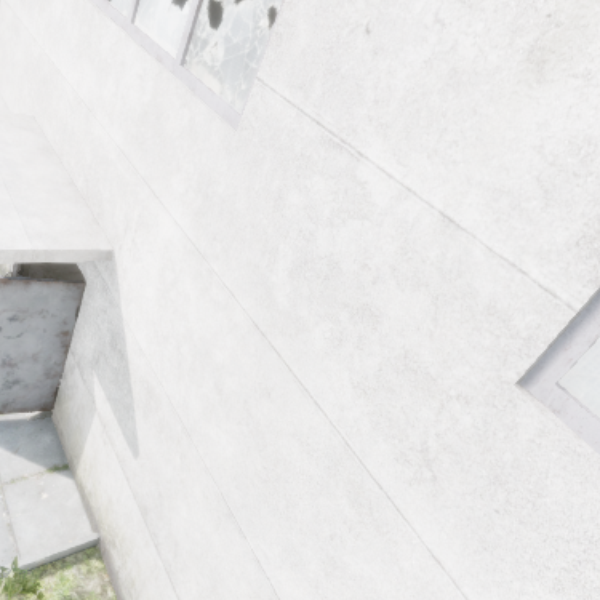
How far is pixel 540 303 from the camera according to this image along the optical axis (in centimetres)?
216

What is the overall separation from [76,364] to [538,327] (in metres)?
5.36

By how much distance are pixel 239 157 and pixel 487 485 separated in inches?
97.4

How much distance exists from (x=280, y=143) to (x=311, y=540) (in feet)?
8.12

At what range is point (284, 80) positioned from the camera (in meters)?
3.13

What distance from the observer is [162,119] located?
4.23 meters

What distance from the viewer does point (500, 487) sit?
7.74 ft

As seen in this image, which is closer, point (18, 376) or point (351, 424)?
point (351, 424)

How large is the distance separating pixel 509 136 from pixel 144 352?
3.64 m

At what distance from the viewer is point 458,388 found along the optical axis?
246 cm

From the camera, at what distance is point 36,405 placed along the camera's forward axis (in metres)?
6.57

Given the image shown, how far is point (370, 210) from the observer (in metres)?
2.73

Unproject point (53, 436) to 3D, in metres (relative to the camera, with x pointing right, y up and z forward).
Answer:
(-3.23, -1.76, 6.60)

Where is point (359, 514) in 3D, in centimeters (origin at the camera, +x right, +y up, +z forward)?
(32, -118, 296)

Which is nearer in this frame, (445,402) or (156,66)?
(445,402)

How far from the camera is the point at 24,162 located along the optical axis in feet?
18.6

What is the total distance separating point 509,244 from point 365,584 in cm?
203

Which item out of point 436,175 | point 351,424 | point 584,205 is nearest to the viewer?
point 584,205

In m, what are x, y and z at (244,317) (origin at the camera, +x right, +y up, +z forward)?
(-0.40, -0.11, 3.59)

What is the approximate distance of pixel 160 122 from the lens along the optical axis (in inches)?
167

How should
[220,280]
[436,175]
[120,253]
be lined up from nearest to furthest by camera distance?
1. [436,175]
2. [220,280]
3. [120,253]

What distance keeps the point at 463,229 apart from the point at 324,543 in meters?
2.04

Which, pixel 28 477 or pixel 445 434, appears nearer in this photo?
pixel 445 434
